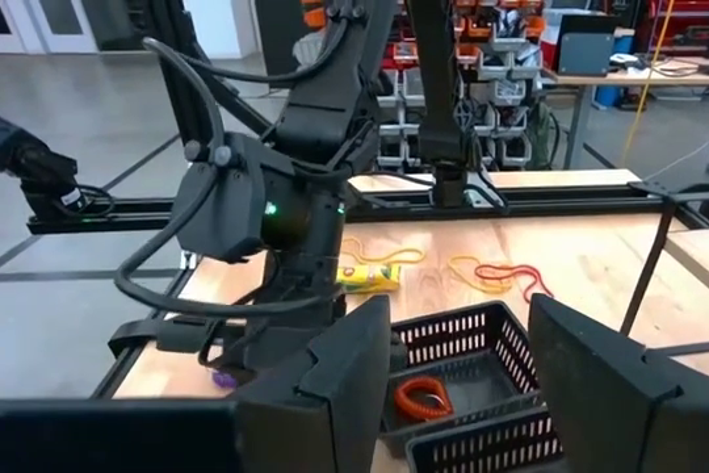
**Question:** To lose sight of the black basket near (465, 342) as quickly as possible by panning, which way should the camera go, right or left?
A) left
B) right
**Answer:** A) left

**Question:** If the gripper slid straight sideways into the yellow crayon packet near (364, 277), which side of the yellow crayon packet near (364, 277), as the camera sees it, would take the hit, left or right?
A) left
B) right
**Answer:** B) right

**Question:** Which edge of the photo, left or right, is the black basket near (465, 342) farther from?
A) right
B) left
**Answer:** B) left

